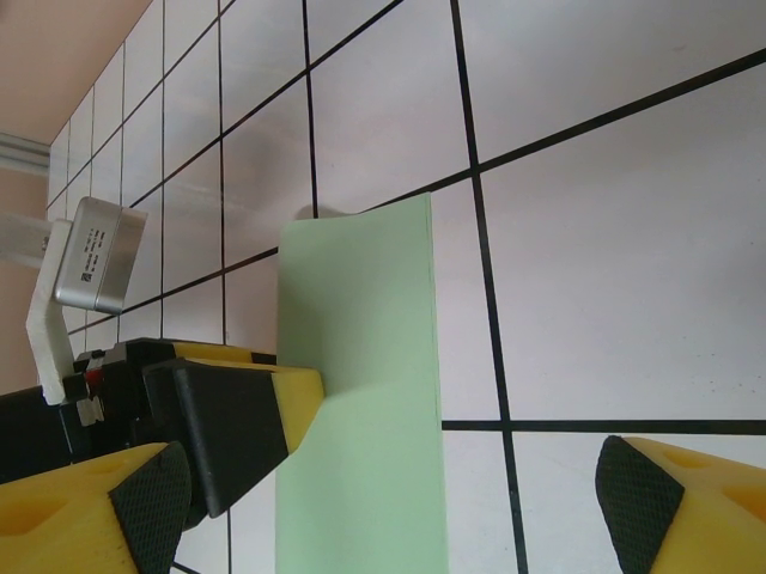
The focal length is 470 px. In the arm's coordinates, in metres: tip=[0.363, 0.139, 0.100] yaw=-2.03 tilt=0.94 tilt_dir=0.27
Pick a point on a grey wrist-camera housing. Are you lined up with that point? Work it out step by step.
Grey wrist-camera housing: at (89, 249)
Going straight down, the gripper lands at: (572, 427)
Gap right in the picture ≈ -0.131 m
Gap up in the picture ≈ 0.067 m
Picture right, in the arm's axes = (cos(yaw), sin(yaw)) = (cos(-2.03), sin(-2.03)) = (-0.443, -0.896)
Picture up, in the arm's axes = (-sin(yaw), cos(yaw)) = (0.896, -0.443)
Move = gap right · picture right + gap up · picture up = -0.131 · (-0.443, -0.896) + 0.067 · (0.896, -0.443) = (0.118, 0.088) m
New position = tip + move = (0.363, 0.139) + (0.118, 0.088) = (0.481, 0.227) m
Length of the move = √(0.118² + 0.088²) = 0.147 m
Lined up (within 0.02 m)? 0.147 ≥ 0.02, so no
